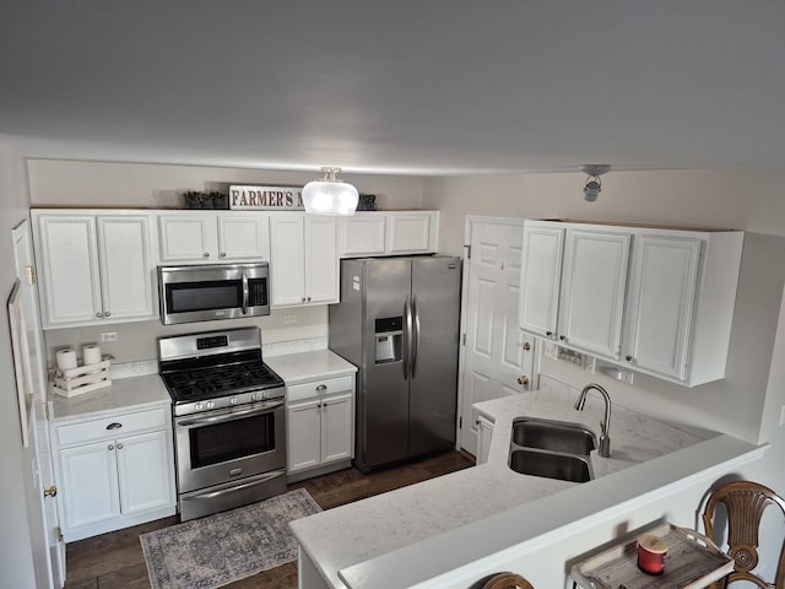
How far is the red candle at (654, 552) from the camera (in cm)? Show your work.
Endpoints: (652, 534), (652, 575)
Physical size ≈ 16.7 cm
Size in the image = 575 - 534 = 41 px
Focal length ≈ 520 px
Distance = focal length * physical size / size in the image = 520 * 16.7 / 41 = 211.8 cm
